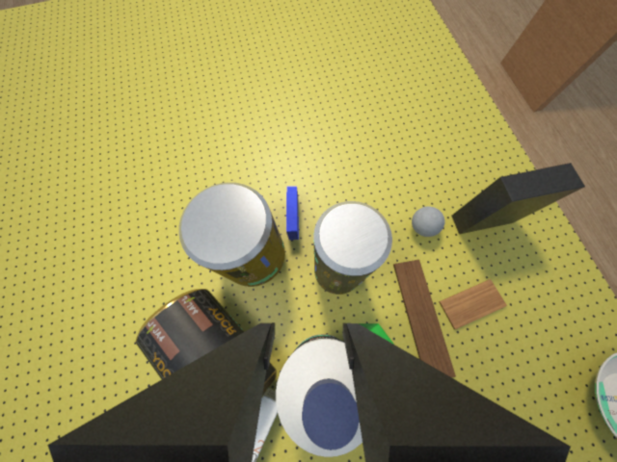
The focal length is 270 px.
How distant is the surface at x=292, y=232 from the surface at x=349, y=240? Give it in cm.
12 centimetres
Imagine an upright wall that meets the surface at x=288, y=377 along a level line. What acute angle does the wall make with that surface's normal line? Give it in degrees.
53 degrees
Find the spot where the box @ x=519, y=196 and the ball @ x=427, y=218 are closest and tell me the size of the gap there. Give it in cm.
2 centimetres
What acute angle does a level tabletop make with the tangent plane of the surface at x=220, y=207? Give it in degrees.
0 degrees
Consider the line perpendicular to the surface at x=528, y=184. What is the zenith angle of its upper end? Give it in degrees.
0 degrees
